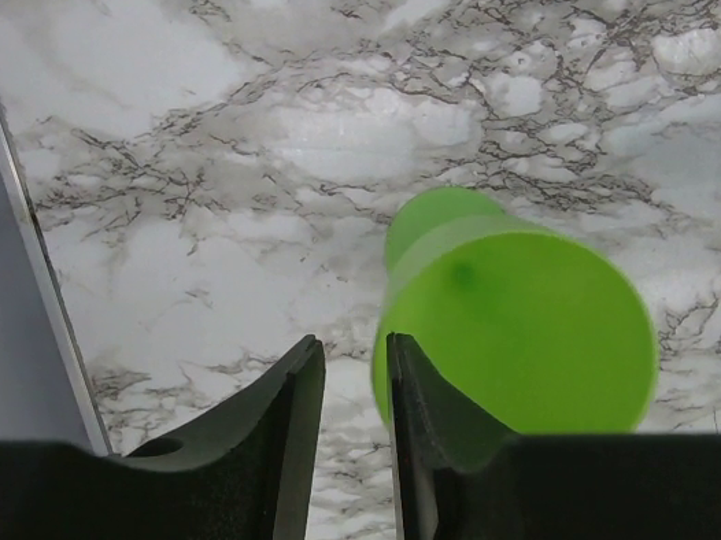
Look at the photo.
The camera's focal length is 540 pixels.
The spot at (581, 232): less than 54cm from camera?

Yep.

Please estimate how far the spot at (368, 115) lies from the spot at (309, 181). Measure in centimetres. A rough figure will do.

Around 5cm, point to point.

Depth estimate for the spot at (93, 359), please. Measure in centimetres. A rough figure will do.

I'd estimate 35cm.

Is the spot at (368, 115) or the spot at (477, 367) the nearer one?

Closer: the spot at (477, 367)

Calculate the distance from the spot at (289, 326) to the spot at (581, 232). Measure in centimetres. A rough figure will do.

Around 18cm, point to point.

